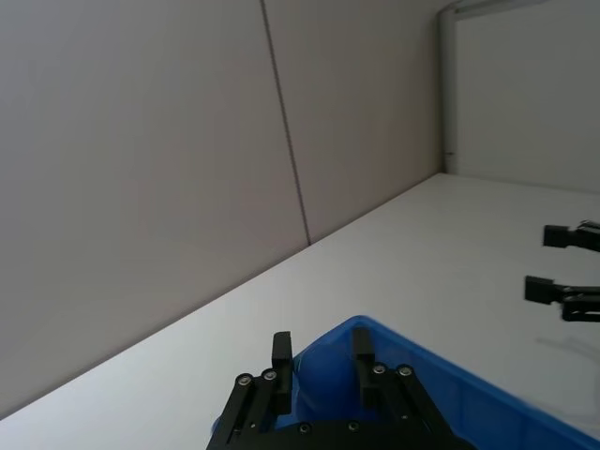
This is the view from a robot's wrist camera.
Relative to the camera, pixel (490, 331) sits at a depth of 0.421 m.
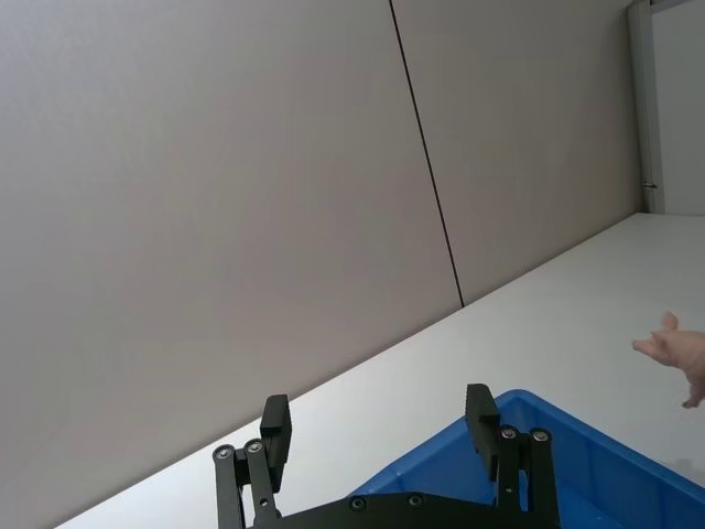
Relative to the camera, pixel (209, 407) sits at a depth of 0.507 m.
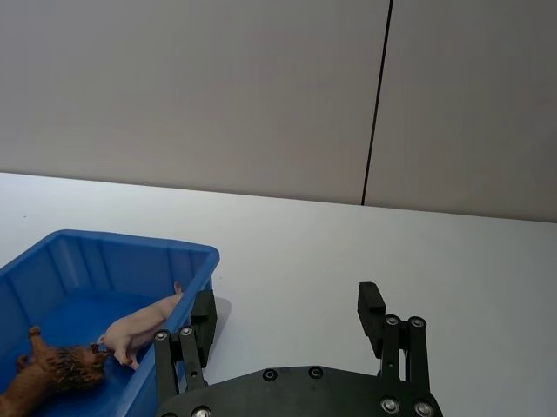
Relative to the camera, pixel (193, 102) sits at a depth of 0.537 m.
